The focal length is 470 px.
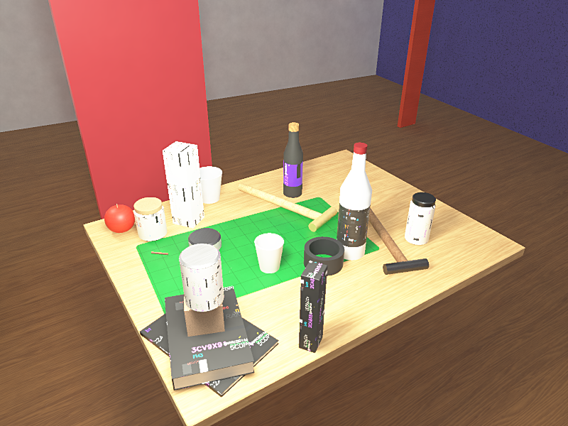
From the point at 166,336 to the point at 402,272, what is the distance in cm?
57.3

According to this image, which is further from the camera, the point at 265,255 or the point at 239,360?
the point at 265,255

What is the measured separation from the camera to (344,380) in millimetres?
1700

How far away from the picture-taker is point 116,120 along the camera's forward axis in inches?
93.25

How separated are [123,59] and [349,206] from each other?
164.4 cm

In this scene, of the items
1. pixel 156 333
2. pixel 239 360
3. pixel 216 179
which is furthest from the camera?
pixel 216 179

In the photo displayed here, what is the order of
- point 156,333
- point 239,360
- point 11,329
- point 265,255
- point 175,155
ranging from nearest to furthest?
point 239,360
point 156,333
point 265,255
point 175,155
point 11,329

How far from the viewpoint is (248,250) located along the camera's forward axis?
122.6 centimetres

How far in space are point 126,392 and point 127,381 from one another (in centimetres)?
4.6

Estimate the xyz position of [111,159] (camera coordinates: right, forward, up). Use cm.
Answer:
(-90.3, 244.8, 28.1)

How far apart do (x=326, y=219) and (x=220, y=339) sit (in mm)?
531

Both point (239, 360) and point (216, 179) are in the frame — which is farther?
point (216, 179)

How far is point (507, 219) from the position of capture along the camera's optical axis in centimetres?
262.4

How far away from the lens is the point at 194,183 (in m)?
1.27

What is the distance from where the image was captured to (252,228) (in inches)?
51.75

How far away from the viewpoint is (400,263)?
113.9 cm

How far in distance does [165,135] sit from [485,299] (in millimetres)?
1808

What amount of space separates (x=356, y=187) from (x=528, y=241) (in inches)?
69.62

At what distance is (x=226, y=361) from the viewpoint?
864mm

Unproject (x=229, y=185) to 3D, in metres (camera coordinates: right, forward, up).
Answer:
(-0.178, 1.526, 0.089)

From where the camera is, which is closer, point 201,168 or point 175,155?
point 175,155

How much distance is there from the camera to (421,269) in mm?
1151

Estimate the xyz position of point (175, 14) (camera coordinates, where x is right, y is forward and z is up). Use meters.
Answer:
(-0.536, 2.294, 0.975)
